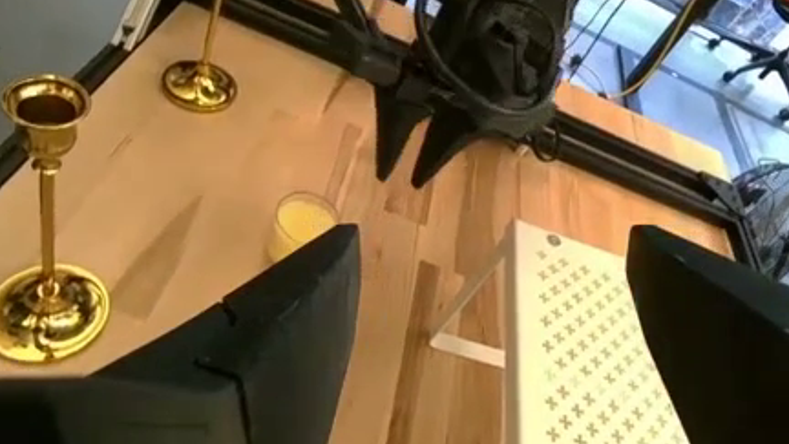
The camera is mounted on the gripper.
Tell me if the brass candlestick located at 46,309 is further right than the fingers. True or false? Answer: False.
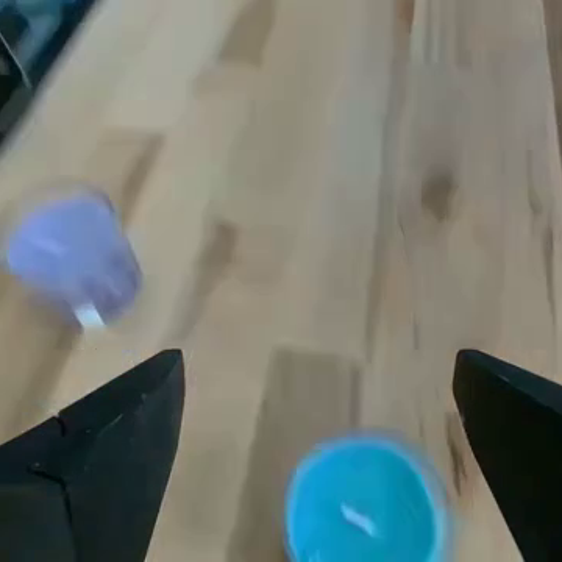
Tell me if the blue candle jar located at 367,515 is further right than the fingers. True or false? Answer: True.
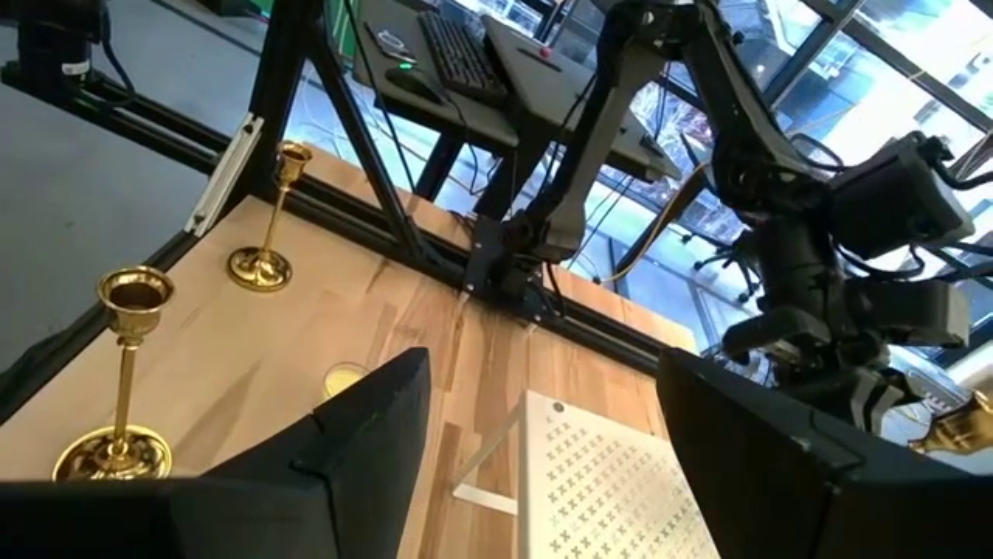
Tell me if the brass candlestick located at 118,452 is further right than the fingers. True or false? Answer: False.
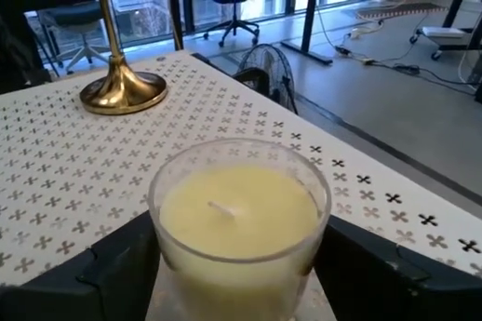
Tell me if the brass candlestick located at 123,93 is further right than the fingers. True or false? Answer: False.
